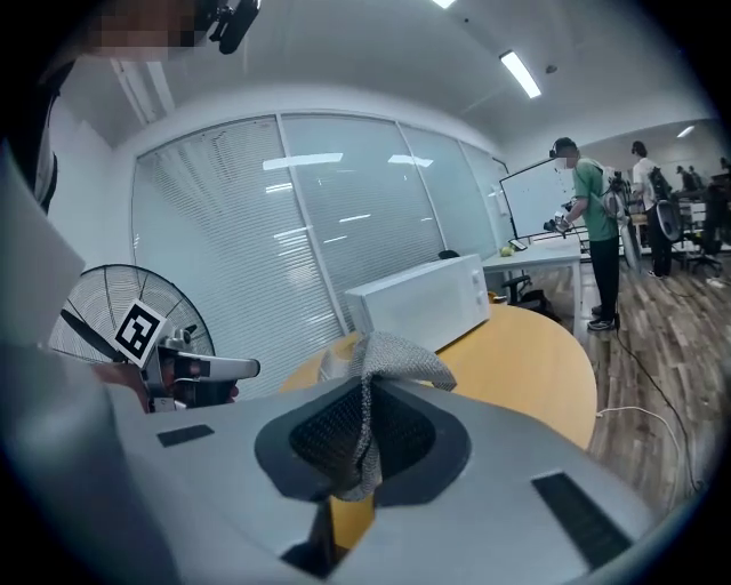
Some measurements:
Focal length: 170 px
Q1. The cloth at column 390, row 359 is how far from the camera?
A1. 99mm

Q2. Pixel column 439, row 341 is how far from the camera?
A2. 494mm

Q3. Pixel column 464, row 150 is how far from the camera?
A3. 1734mm

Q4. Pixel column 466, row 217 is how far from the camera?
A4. 1586mm

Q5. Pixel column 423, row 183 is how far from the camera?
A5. 1355mm

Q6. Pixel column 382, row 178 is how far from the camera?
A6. 1181mm

